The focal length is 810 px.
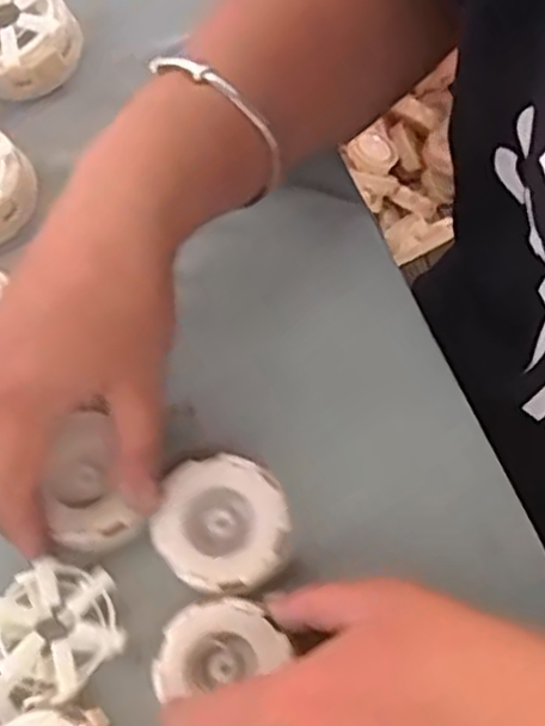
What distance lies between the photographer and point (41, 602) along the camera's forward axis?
365mm

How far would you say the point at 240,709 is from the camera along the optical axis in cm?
28.9

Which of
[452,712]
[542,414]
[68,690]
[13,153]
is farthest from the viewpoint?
[13,153]

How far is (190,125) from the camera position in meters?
0.351

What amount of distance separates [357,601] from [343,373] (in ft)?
0.421

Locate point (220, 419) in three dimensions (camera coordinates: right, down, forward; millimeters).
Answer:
(-25, 29, 399)

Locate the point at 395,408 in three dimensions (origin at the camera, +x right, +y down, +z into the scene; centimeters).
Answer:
(6.2, 2.5, 40.8)

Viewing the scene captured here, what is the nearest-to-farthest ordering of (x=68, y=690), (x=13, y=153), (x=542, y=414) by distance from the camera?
(x=68, y=690) < (x=542, y=414) < (x=13, y=153)

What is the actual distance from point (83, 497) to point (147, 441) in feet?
0.178

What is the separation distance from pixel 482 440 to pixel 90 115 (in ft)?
0.910

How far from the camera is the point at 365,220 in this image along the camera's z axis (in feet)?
1.391

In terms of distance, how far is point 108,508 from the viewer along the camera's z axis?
14.85 inches

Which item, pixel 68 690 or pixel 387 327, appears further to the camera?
pixel 387 327

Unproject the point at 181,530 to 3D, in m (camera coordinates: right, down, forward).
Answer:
(-0.041, 0.077, 0.362)

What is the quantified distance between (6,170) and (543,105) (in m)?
0.265

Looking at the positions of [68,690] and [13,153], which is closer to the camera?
[68,690]

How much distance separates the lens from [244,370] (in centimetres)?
40.7

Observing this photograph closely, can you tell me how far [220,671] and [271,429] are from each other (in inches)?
4.67

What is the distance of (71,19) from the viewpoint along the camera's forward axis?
0.471 m

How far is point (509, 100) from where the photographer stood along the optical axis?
0.367 m

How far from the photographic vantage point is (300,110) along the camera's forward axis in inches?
15.05

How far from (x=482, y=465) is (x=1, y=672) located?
0.246 metres

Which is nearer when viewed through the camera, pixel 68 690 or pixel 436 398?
pixel 68 690
